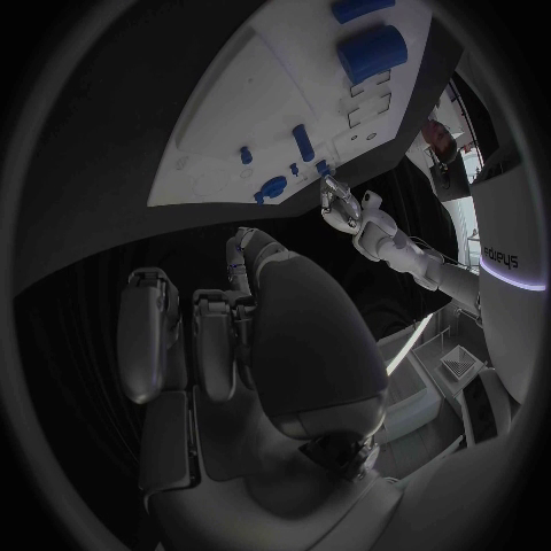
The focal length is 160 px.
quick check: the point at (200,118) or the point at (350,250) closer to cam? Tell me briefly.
Closer: the point at (200,118)
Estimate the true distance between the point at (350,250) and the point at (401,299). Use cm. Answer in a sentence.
My estimate is 59.6 cm.
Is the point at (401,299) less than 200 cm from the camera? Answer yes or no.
Yes
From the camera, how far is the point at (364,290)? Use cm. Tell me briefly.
Close to 107.4 cm.
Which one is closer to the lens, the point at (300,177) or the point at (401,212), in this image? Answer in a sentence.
The closer one is the point at (300,177).
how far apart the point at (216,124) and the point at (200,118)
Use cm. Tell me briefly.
Approximately 1.7 cm.
